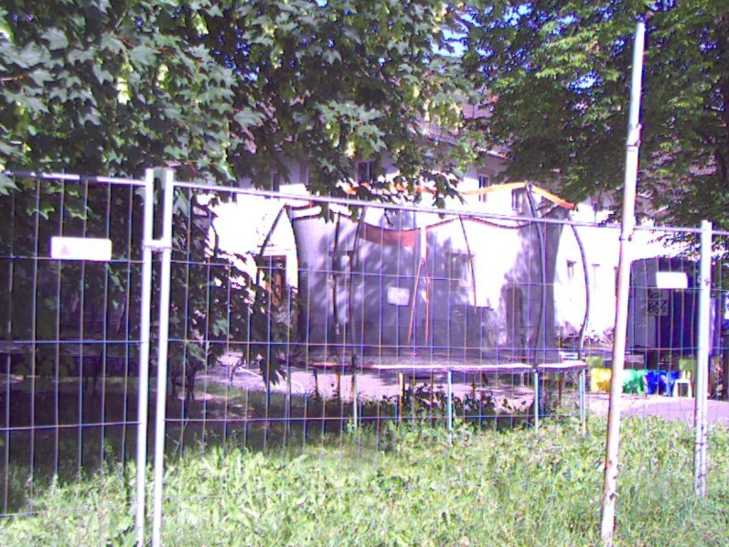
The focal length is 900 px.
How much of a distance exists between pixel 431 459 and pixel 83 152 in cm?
396

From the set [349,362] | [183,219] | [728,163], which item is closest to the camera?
[183,219]

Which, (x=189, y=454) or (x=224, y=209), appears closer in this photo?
(x=189, y=454)

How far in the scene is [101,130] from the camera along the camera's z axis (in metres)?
4.37

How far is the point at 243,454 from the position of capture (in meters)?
6.59

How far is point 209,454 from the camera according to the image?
21.8 ft

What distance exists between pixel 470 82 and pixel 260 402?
8216mm

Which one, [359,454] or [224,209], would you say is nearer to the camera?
[359,454]

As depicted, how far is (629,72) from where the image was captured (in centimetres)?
510

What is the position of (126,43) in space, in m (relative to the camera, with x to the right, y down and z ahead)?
(-0.96, -0.89, 3.57)

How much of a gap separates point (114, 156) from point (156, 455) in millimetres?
3326

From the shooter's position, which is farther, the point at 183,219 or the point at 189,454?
the point at 183,219

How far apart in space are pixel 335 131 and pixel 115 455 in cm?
320

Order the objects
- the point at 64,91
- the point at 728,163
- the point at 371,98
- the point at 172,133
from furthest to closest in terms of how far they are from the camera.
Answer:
1. the point at 728,163
2. the point at 371,98
3. the point at 172,133
4. the point at 64,91

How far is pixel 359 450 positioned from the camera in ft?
26.0

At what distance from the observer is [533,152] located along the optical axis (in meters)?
19.0

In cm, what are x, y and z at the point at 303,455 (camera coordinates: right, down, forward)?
(-54, 148, 757)

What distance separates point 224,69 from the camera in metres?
4.93

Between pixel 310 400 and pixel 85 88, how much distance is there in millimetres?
7941

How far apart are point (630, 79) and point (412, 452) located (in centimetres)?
368

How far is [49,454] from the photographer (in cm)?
726

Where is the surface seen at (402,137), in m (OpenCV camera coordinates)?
(0.24, -0.93, 6.56)

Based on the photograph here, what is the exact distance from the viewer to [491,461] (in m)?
6.70
